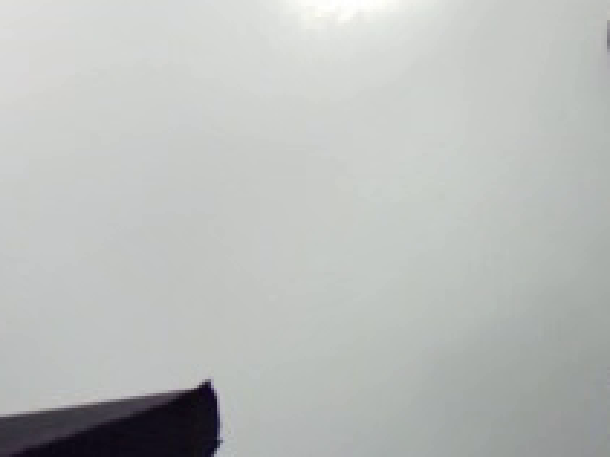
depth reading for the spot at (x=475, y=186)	208 millimetres
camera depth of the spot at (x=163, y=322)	246 millimetres
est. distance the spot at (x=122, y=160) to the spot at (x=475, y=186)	143 millimetres
